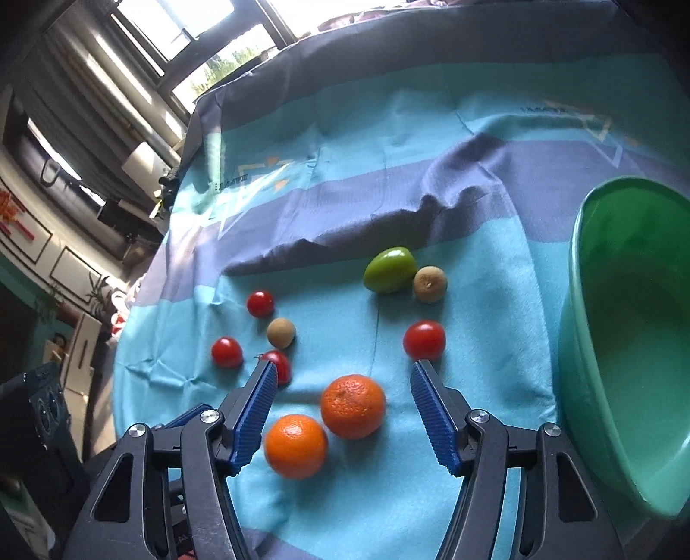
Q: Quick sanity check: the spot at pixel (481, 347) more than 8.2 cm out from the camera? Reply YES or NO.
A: YES
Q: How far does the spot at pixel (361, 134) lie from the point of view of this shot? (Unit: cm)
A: about 37.1 cm
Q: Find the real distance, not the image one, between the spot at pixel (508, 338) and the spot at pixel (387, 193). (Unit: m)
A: about 0.207 m
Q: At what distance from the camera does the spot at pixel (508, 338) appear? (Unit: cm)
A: about 13.5 cm
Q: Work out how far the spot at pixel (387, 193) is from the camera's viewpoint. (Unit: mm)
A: about 279 mm
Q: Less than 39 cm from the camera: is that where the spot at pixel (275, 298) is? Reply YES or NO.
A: YES
